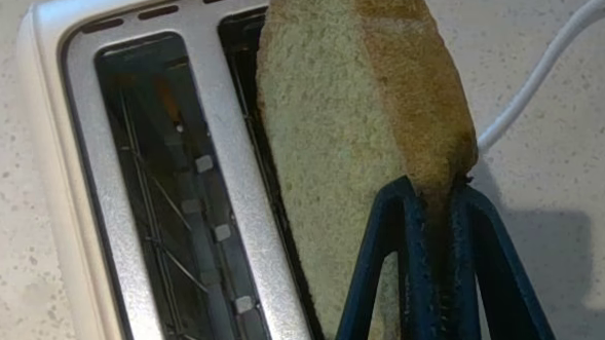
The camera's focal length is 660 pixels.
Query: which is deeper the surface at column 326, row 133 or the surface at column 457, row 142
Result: surface at column 326, row 133
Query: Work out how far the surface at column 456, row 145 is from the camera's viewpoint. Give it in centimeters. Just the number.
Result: 10.7
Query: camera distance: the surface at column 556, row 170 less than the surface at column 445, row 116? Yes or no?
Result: No
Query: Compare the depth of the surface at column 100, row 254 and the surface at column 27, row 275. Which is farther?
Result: surface at column 27, row 275
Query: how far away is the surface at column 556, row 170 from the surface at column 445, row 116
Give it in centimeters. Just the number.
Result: 30.9
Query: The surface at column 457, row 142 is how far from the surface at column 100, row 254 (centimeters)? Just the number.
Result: 13.5
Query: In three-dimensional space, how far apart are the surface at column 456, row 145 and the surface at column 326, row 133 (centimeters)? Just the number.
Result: 3.8
